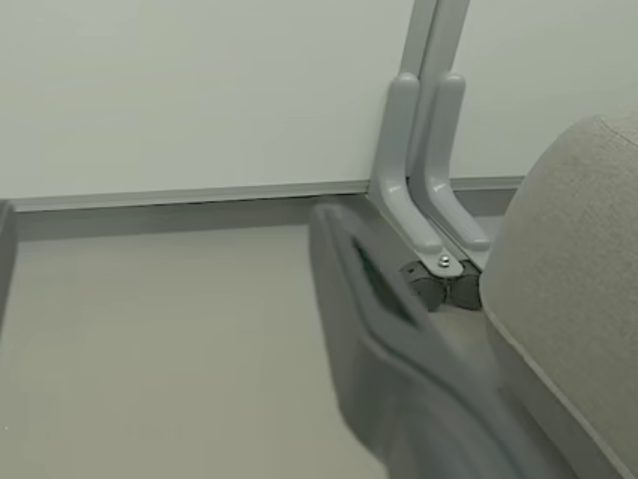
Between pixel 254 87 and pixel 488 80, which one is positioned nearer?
pixel 254 87

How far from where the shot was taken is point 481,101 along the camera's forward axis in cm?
105.6

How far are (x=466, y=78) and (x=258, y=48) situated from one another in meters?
0.291

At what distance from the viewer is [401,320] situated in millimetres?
89

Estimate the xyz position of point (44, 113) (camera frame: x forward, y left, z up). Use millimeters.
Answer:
(826, 321, 150)

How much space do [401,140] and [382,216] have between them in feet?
0.345

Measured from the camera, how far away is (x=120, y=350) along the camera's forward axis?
0.803 metres

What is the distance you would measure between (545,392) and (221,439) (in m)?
0.296

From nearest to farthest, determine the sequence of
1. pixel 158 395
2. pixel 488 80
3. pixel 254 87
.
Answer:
pixel 158 395 → pixel 254 87 → pixel 488 80

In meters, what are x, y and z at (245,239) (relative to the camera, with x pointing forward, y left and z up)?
(1.021, 0.100, 0.001)

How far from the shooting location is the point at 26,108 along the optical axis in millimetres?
815

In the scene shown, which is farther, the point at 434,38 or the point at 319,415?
the point at 434,38

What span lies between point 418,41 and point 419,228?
237 millimetres

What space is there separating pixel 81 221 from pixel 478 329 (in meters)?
0.520

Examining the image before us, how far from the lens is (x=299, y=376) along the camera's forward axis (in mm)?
826

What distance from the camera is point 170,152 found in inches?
36.30

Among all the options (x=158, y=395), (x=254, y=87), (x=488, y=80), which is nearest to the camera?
(x=158, y=395)

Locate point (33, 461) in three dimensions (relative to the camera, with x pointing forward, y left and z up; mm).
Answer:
(662, 262, -209)

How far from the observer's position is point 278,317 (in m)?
0.902

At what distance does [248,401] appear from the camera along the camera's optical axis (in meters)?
0.782

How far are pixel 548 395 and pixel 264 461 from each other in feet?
0.846

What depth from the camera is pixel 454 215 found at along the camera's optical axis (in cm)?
102.4

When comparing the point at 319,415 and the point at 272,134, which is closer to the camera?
the point at 319,415
